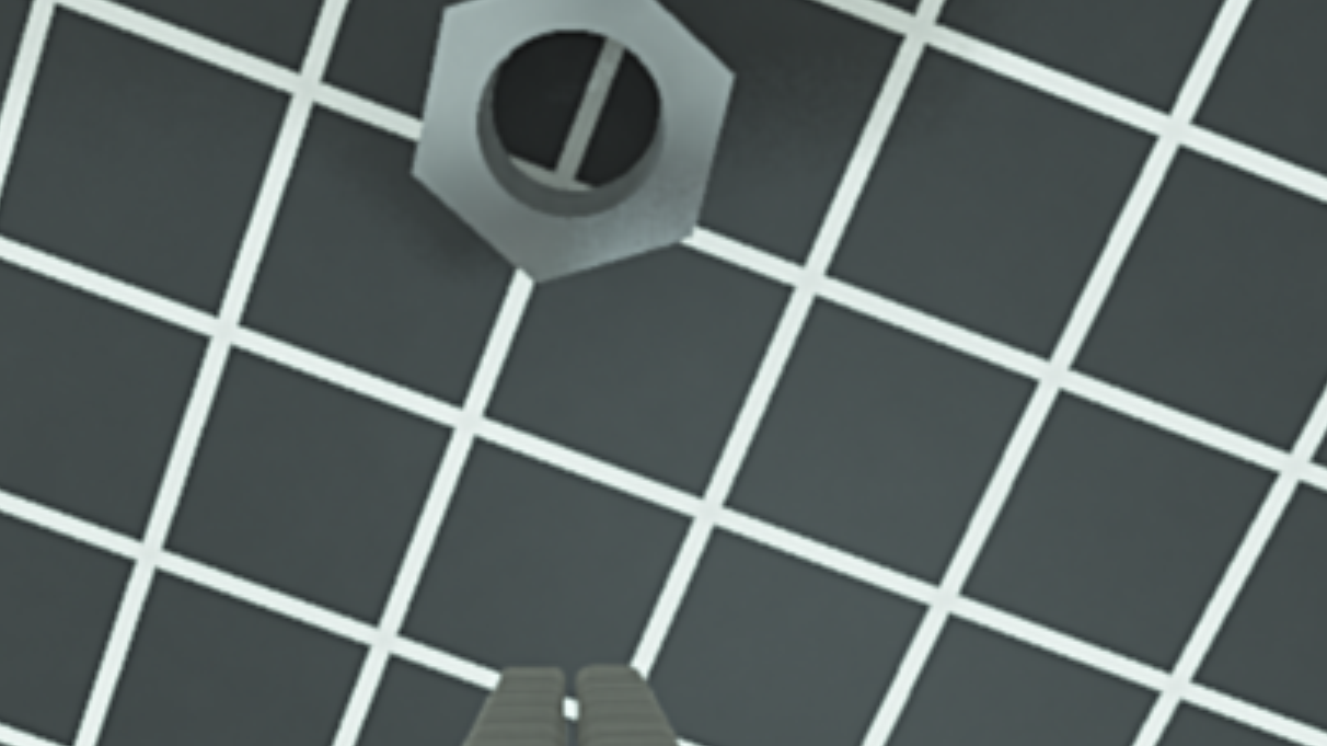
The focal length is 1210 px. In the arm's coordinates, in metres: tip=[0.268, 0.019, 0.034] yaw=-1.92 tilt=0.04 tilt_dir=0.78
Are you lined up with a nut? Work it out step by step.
Nut: pixel (530, 205)
Where the gripper would land: (584, 461)
Gap right in the image ≈ -0.005 m
Gap up in the image ≈ 0.038 m
Image right, in the arm's axes = (cos(yaw), sin(yaw)) = (cos(-1.92), sin(-1.92)) = (-0.342, -0.940)
Image up, in the arm's axes = (-sin(yaw), cos(yaw)) = (0.940, -0.342)
Move = gap right * image right + gap up * image up = -0.005 * (-0.342, -0.940) + 0.038 * (0.940, -0.342) = (0.037, -0.008) m
Target = tip + move = (0.268, 0.019) + (0.037, -0.008) = (0.305, 0.011) m
Length of the move = sqrt(0.037^2 + (-0.008)^2) = 0.038 m
Lined up (within 0.02 m)? 0.038 >= 0.02, so no
